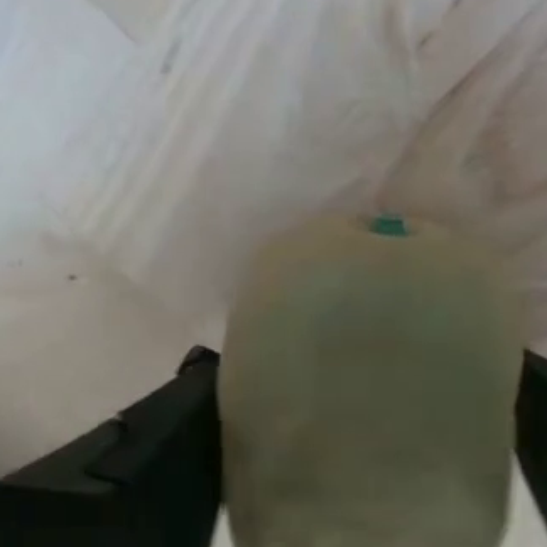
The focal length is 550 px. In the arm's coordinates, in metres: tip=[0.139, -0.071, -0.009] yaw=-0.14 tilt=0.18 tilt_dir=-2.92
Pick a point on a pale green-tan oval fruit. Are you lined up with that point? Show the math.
Pale green-tan oval fruit: pixel (363, 382)
Where the gripper would land: (368, 365)
Gap right in the picture ≈ 0.002 m
Gap up in the picture ≈ 0.016 m (as if seen from straight overhead; perspective puts the point's pixel below the landing spot)
Picture right, in the arm's axes = (cos(yaw), sin(yaw)) = (cos(-0.14), sin(-0.14)) = (0.990, -0.140)
Picture up, in the arm's axes = (-sin(yaw), cos(yaw)) = (0.140, 0.990)
Move = gap right × picture right + gap up × picture up = 0.002 × (0.990, -0.140) + 0.016 × (0.140, 0.990) = (0.004, 0.016) m
Goal = tip + move = (0.139, -0.071) + (0.004, 0.016) = (0.143, -0.055) m
Length of the move = √(0.004² + 0.016²) = 0.016 m
Lined up (within 0.02 m)? 0.016 < 0.02, so yes
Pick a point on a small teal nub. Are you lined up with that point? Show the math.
Small teal nub: pixel (389, 225)
Where the gripper would land: (368, 365)
Gap right in the picture ≈ 0.003 m
Gap up in the picture ≈ 0.035 m
Picture right, in the arm's axes = (cos(yaw), sin(yaw)) = (cos(-0.14), sin(-0.14)) = (0.990, -0.140)
Picture up, in the arm's axes = (-sin(yaw), cos(yaw)) = (0.140, 0.990)
Move = gap right × picture right + gap up × picture up = 0.003 × (0.990, -0.140) + 0.035 × (0.140, 0.990) = (0.008, 0.034) m
Goal = tip + move = (0.139, -0.071) + (0.008, 0.034) = (0.147, -0.037) m
Length of the move = √(0.008² + 0.034²) = 0.035 m
Lined up (within 0.02 m)? 0.035 ≥ 0.02, so no
